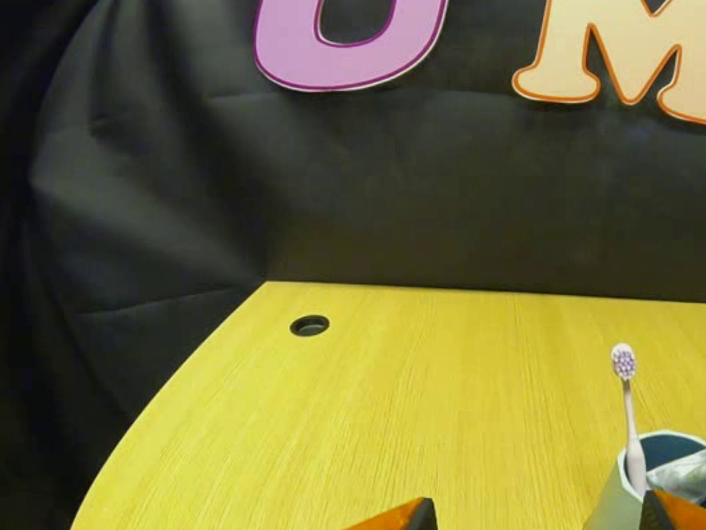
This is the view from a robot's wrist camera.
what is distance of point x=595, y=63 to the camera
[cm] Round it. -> Roughly 44cm.
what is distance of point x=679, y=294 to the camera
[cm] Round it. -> Roughly 53cm.
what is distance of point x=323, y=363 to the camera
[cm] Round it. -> Roughly 49cm.
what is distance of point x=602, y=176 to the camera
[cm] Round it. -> Roughly 50cm.
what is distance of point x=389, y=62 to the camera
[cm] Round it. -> Roughly 50cm.
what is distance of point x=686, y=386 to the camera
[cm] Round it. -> Roughly 36cm.
